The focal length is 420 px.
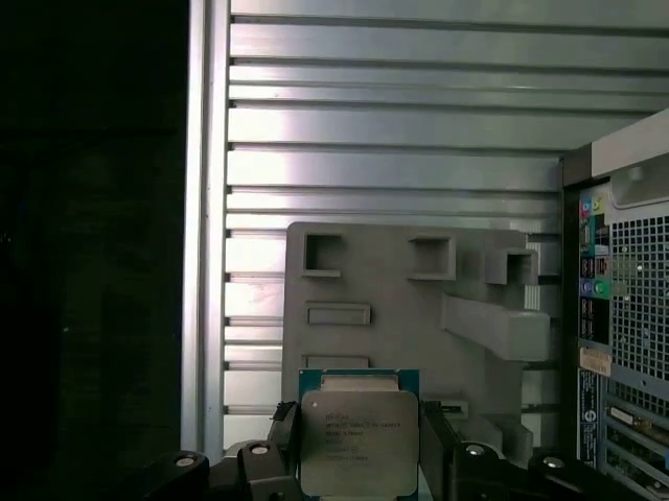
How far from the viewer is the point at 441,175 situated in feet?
1.254

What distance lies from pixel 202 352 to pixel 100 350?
991 mm

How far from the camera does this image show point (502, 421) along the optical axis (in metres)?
0.365

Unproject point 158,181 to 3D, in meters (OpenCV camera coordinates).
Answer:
(-0.504, -0.217, 1.189)

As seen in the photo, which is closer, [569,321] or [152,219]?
[569,321]

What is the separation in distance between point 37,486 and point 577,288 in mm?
1467

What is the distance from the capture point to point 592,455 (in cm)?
36.2

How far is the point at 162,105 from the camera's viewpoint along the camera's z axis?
1.188 meters

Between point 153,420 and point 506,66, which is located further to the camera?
point 153,420

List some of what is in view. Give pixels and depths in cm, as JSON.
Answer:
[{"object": "grey plastic tray", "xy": [418, 304], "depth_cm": 37.2}, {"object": "cpu", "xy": [358, 444], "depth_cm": 14.9}]

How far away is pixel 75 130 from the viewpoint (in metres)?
1.162

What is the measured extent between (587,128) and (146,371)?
1.194 metres

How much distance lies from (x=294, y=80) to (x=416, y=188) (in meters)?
0.150

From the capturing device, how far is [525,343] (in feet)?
0.767

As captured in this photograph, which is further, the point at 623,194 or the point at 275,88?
the point at 275,88

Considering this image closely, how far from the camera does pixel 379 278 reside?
1.218 ft

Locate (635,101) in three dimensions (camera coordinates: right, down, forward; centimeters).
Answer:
(28.7, -14.7, 39.0)

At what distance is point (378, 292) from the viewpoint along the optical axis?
37.1cm
